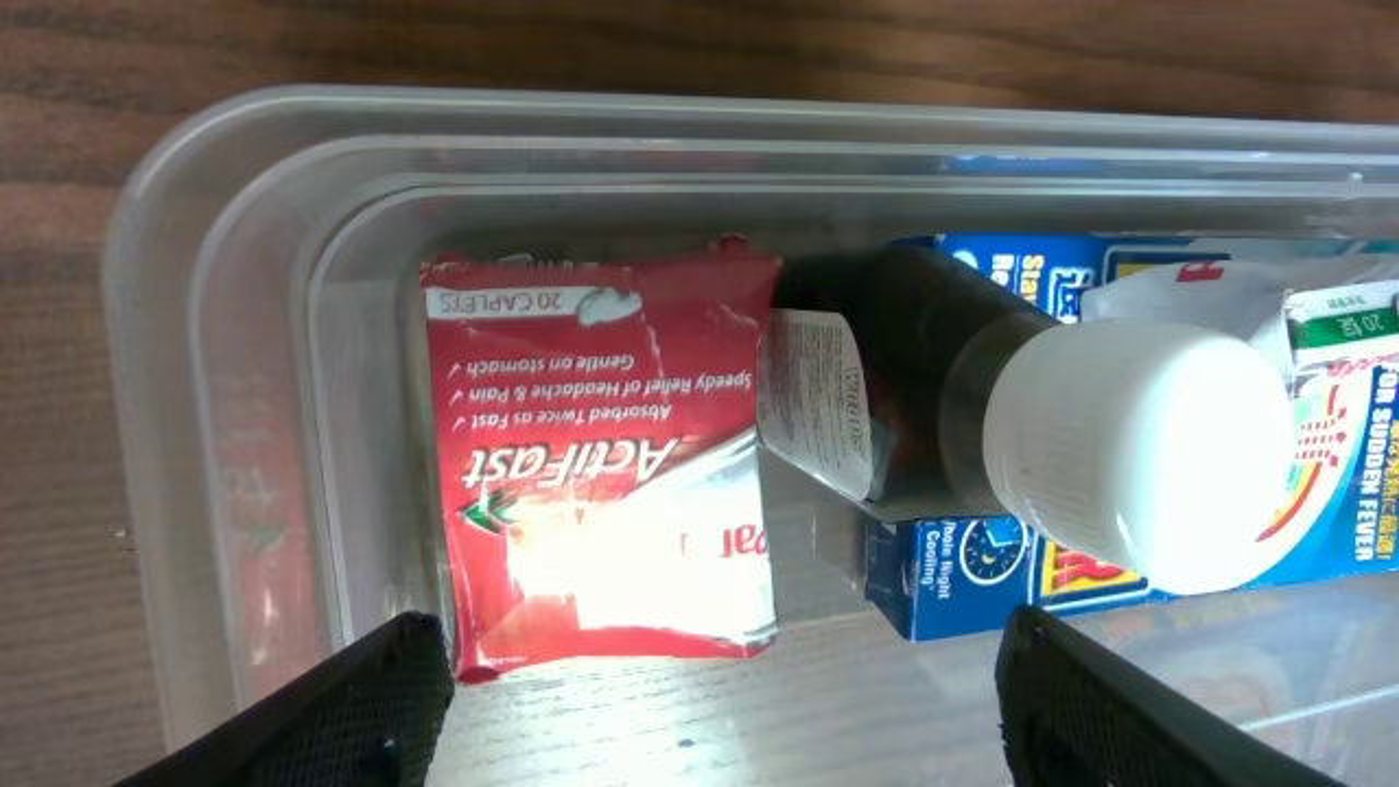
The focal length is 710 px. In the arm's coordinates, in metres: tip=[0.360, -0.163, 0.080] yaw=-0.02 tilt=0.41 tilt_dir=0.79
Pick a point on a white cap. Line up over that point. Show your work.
White cap: at (1139, 412)
Going straight down, the gripper lands at: (628, 525)
Error right in the picture: about 0.044 m
Error up in the picture: about 0.035 m
Picture right, in the arm's axes = (cos(yaw), sin(yaw)) = (cos(-0.02), sin(-0.02)) = (1.000, -0.020)
Picture up, in the arm's axes = (-sin(yaw), cos(yaw)) = (0.020, 1.000)
Move = error right * picture right + error up * picture up = 0.044 * (1.000, -0.020) + 0.035 * (0.020, 1.000) = (0.045, 0.034) m
New position = tip + move = (0.360, -0.163) + (0.045, 0.034) = (0.405, -0.129) m
Distance to move = sqrt(0.045^2 + 0.034^2) = 0.056 m
Lined up before the move (within 0.02 m)? 0.056 >= 0.02, so no
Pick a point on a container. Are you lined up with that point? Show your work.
Container: at (294, 197)
Going straight down, the gripper lands at: (628, 525)
Error right in the picture: about -0.064 m
Error up in the picture: about 0.065 m
Picture right, in the arm's axes = (cos(yaw), sin(yaw)) = (cos(-0.02), sin(-0.02)) = (1.000, -0.020)
Picture up, in the arm's axes = (-sin(yaw), cos(yaw)) = (0.020, 1.000)
Move = error right * picture right + error up * picture up = -0.064 * (1.000, -0.020) + 0.065 * (0.020, 1.000) = (-0.063, 0.066) m
New position = tip + move = (0.360, -0.163) + (-0.063, 0.066) = (0.297, -0.097) m
Distance to move = sqrt((-0.063)^2 + 0.066^2) = 0.091 m
Lined up (within 0.02 m)? 0.091 >= 0.02, so no
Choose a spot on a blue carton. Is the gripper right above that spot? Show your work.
Blue carton: at (954, 567)
Going straight down, the gripper lands at: (628, 525)
Error right in the picture: about 0.085 m
Error up in the picture: about -0.022 m
Picture right, in the arm's axes = (cos(yaw), sin(yaw)) = (cos(-0.02), sin(-0.02)) = (1.000, -0.020)
Picture up, in the arm's axes = (-sin(yaw), cos(yaw)) = (0.020, 1.000)
Move = error right * picture right + error up * picture up = 0.085 * (1.000, -0.020) + (-0.022) * (0.020, 1.000) = (0.085, -0.024) m
New position = tip + move = (0.360, -0.163) + (0.085, -0.024) = (0.445, -0.187) m
Distance to move = sqrt(0.085^2 + (-0.024)^2) = 0.088 m
Lined up (within 0.02 m)? 0.088 >= 0.02, so no
